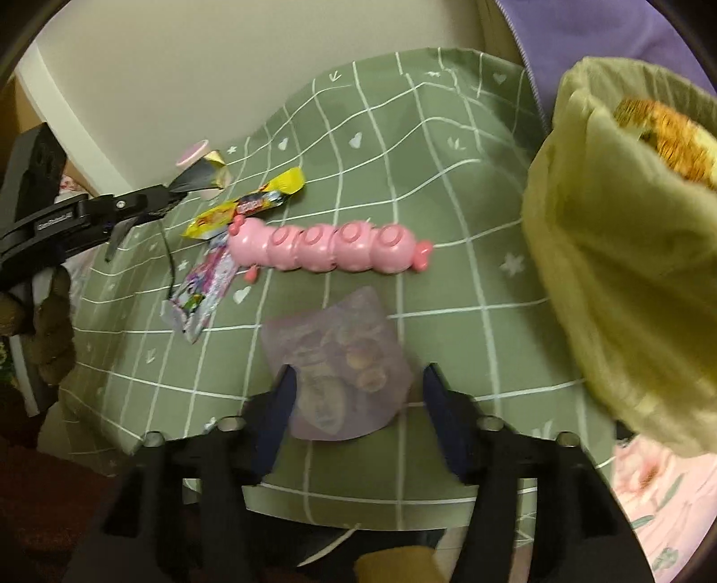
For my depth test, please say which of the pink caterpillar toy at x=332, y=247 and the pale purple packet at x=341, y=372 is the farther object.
pink caterpillar toy
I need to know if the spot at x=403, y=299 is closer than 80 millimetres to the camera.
No.
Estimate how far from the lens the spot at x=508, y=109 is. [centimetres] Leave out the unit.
20.4
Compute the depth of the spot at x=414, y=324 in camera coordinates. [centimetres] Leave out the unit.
14.9
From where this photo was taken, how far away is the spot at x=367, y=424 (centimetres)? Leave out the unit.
12.8
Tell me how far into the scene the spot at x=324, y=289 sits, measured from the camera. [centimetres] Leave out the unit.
17.7
